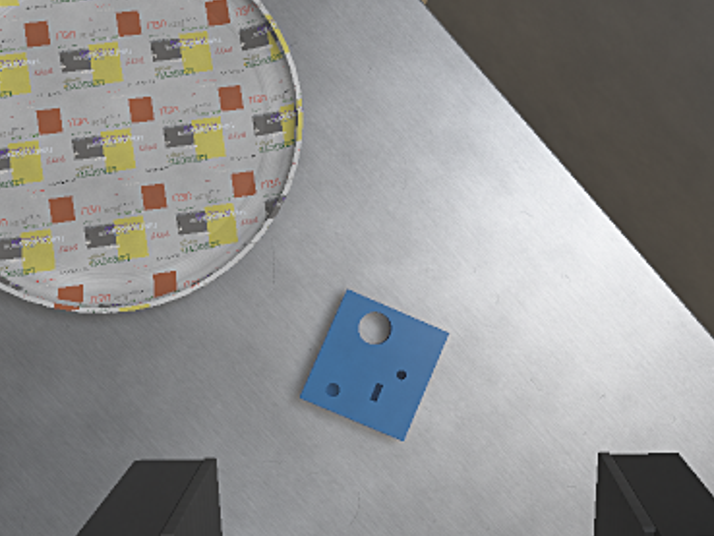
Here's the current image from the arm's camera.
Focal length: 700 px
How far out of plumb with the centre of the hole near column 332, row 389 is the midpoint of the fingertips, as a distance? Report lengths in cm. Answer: 2.4 centimeters.
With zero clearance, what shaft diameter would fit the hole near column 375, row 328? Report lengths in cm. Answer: 2.1 centimeters.
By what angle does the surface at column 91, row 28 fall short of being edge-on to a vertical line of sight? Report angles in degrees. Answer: 90 degrees.
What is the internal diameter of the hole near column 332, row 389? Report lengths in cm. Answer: 0.9 centimeters.
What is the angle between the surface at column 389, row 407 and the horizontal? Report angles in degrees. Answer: 1 degree.
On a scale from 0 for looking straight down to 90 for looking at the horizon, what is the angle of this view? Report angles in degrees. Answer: 4 degrees.
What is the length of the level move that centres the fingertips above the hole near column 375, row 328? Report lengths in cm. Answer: 2.9 centimeters.
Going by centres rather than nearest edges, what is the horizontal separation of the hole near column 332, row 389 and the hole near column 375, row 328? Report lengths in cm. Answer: 4.7 centimeters.
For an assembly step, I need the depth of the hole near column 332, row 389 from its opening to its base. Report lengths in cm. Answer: 0.7 centimeters.
